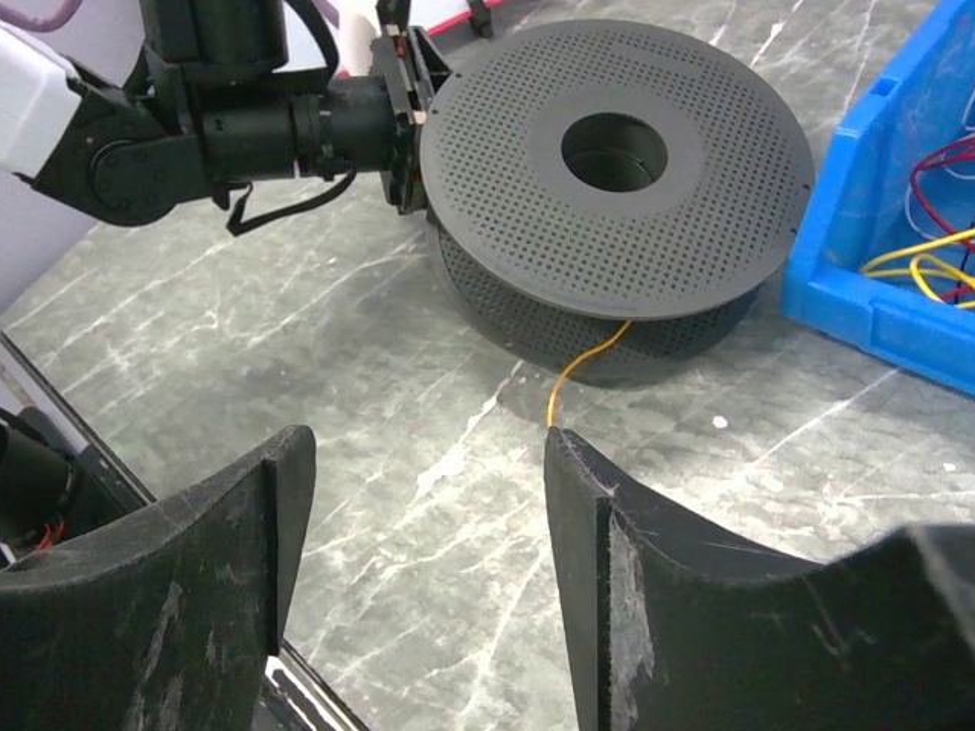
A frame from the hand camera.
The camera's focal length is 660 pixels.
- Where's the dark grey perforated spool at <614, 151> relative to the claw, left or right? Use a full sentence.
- The side of the gripper that the dark grey perforated spool at <614, 151> is on is the right.
